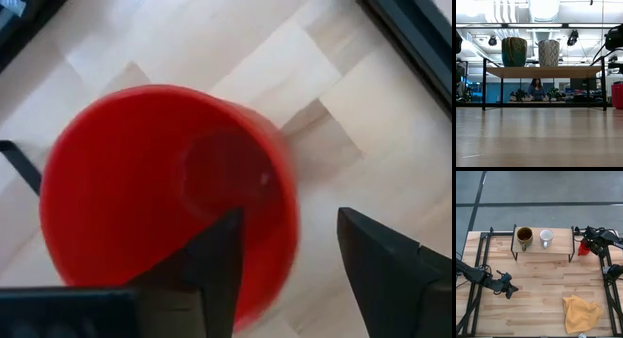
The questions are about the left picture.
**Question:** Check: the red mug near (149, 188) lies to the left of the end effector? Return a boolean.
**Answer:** True

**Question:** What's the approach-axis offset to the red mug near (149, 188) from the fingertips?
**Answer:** Looks like 5.4 centimetres.

